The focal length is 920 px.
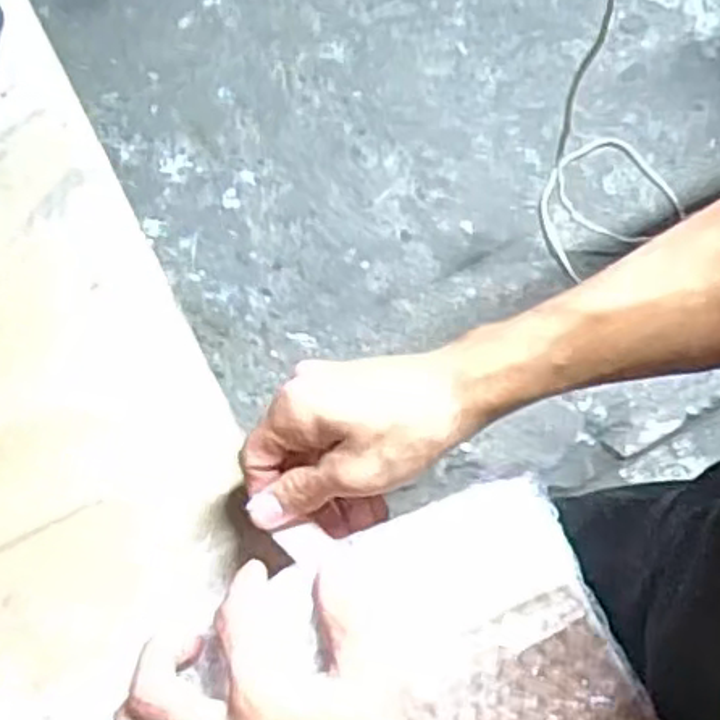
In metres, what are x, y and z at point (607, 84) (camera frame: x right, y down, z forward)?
(0.398, -0.443, 1.492)

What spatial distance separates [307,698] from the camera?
0.382 m

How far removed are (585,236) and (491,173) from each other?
175mm

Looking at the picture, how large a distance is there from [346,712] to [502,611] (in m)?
0.098

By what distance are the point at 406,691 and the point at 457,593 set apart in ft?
0.167

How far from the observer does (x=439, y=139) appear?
1.459 metres

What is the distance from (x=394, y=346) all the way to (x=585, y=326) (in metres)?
0.942

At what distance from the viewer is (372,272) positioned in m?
1.386

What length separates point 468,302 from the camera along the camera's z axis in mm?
1354

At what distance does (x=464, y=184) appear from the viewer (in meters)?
1.433

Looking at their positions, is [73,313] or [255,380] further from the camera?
[255,380]

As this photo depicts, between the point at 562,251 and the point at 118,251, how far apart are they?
0.992 metres

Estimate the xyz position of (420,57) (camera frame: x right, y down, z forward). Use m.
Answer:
(0.098, -0.491, 1.492)

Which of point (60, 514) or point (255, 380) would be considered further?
point (255, 380)

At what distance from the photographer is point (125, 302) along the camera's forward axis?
1.687 ft

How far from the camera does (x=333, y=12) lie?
151.7 centimetres

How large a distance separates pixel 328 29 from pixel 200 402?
1.150 meters

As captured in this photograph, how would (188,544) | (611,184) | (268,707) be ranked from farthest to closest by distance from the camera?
1. (611,184)
2. (188,544)
3. (268,707)

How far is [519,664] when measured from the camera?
0.435 meters

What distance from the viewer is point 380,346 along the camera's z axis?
4.372 ft

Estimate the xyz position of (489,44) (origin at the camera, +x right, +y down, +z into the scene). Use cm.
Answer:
(21.2, -51.7, 151.0)

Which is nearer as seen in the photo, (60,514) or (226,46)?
(60,514)

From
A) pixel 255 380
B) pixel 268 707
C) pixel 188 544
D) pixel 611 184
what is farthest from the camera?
pixel 611 184
